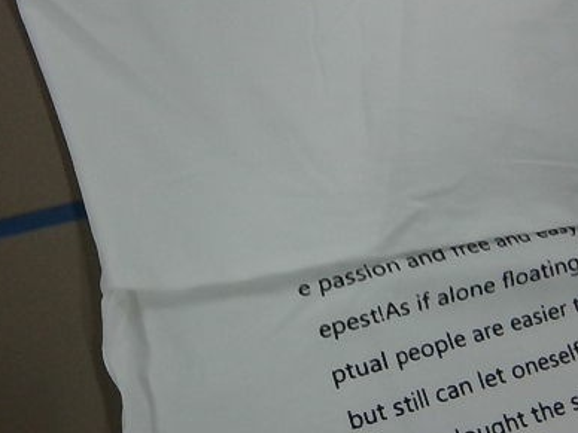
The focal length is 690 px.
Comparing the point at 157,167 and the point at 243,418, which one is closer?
the point at 243,418

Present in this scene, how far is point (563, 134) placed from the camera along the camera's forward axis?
0.39 meters

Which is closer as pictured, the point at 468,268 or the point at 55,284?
the point at 55,284

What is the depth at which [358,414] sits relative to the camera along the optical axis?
328 mm

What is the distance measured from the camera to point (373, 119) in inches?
14.78

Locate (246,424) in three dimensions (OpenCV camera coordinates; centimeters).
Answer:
(-1.9, 9.6, 31.6)

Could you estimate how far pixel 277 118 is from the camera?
368 mm

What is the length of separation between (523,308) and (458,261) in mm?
40

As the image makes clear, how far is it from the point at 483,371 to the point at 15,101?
0.892 feet

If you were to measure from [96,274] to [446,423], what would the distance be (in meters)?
0.18

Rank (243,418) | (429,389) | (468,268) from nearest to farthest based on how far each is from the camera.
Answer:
1. (243,418)
2. (429,389)
3. (468,268)

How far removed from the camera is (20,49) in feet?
1.19

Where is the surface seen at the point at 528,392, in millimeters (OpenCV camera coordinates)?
(116, 86, 343)

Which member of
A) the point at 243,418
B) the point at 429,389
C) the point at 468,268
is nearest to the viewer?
the point at 243,418

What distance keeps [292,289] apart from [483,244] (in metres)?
0.10

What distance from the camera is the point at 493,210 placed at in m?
0.37

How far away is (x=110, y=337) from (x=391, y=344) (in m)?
0.14

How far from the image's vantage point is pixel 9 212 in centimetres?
33.2

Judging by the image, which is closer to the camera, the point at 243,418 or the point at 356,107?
the point at 243,418

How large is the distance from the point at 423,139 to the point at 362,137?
0.03m

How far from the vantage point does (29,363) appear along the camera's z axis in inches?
12.27

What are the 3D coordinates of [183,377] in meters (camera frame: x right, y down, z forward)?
(-0.048, 0.074, 0.317)

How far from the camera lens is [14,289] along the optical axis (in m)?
0.32
